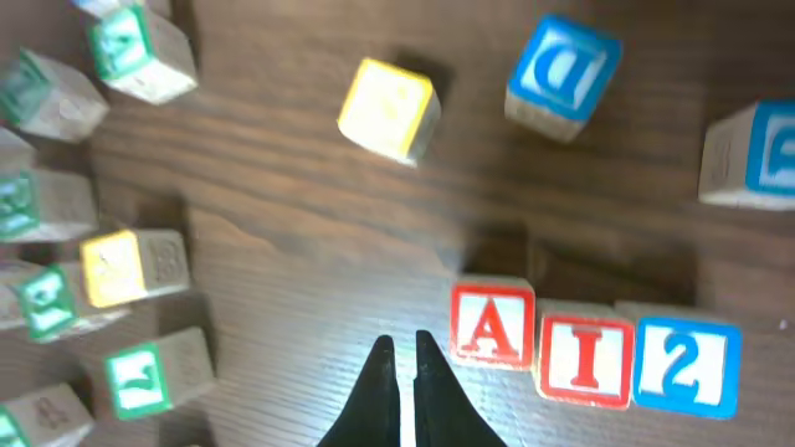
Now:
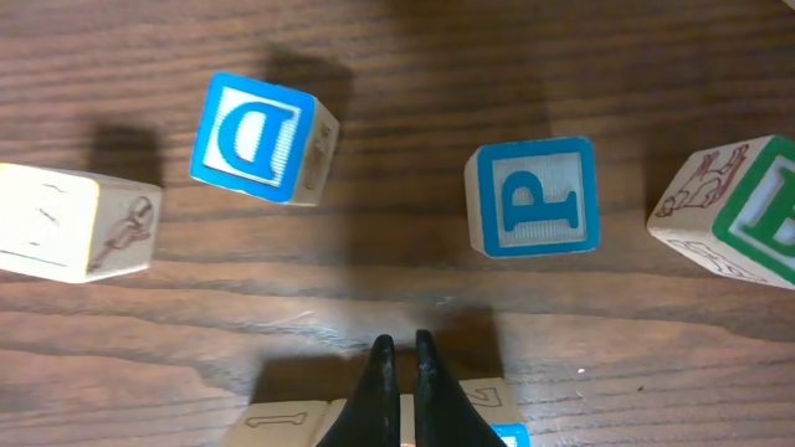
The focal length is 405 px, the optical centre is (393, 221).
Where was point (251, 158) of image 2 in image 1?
[559, 85]
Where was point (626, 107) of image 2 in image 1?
out of view
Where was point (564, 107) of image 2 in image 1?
out of view
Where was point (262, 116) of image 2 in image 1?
[574, 56]
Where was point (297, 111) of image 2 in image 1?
[603, 58]
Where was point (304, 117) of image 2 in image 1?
[609, 63]
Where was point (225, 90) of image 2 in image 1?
[548, 32]
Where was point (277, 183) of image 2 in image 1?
[576, 108]
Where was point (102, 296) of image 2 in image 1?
[376, 182]
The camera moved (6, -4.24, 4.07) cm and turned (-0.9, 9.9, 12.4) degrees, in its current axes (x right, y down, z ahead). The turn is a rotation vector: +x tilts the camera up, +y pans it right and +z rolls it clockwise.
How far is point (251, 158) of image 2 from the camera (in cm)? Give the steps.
Same point in image 1: (559, 85)
Lens distortion: small
With the camera's turn undone = (559, 85) rotated by (0.9, -9.9, -12.4) degrees = (452, 61)
Shift in x = 452 - 251 = 201 px
Pixels from centre = 452 - 393 = 59 px
Depth = (focal length * move right - pixels from centre * move ahead) / shift = (405 * 6 - 59 * 4.07) / 201 = (2430 - 240.13) / 201 = 2189.87 / 201 = 10.9 cm
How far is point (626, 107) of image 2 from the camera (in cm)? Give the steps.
Same point in image 1: out of view, so can't triangulate
Depth: about 13.1 cm
